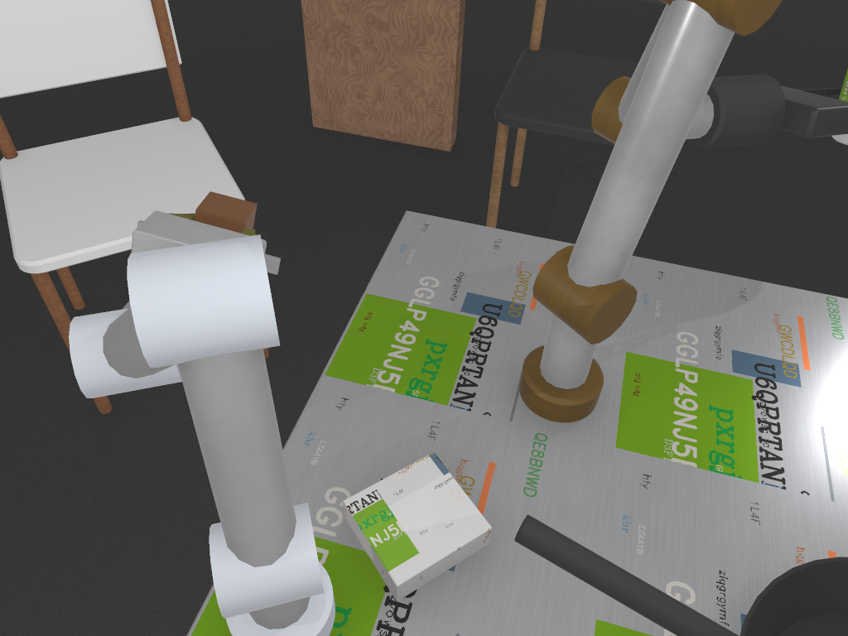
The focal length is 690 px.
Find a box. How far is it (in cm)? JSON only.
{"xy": [416, 524], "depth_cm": 55.7}
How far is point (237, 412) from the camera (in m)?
0.373
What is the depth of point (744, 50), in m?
3.084
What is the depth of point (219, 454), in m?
0.386
